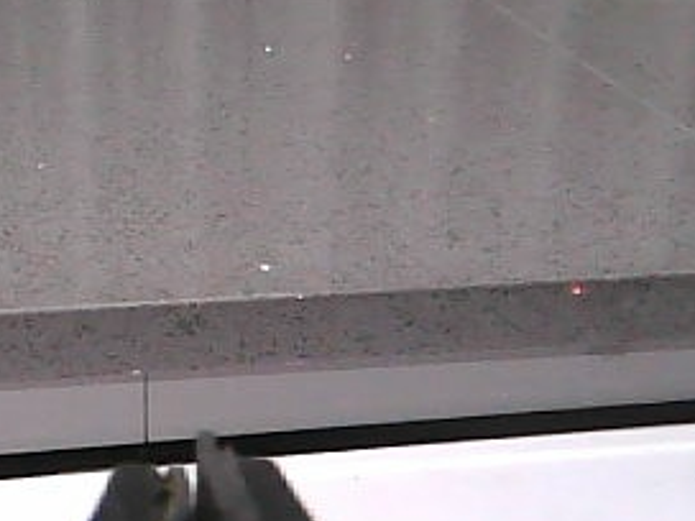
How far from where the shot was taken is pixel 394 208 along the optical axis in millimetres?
711

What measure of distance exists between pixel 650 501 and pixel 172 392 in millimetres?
241

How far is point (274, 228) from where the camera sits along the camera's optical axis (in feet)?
2.220

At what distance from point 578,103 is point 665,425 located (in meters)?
0.262

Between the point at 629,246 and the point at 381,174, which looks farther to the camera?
the point at 381,174

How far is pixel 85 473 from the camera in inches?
24.66

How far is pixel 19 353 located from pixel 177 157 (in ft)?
0.717

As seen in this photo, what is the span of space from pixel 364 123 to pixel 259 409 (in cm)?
26.6

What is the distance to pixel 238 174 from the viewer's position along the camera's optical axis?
747 millimetres

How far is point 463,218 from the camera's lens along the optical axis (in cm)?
70.5

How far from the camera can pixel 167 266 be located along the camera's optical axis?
0.627 meters

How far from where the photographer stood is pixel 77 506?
1.968 feet

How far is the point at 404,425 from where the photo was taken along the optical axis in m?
0.683

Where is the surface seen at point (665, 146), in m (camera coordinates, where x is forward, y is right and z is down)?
(0.825, 0.198, -0.072)

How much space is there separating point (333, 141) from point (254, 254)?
0.177m

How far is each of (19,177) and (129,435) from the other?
185 millimetres

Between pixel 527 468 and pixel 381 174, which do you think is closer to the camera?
pixel 527 468

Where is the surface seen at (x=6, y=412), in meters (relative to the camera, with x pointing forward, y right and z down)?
(0.606, -0.168, 0.076)

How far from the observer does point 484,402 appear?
683 millimetres

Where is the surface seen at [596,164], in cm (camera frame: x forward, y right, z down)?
(79.0, 15.0, -5.8)
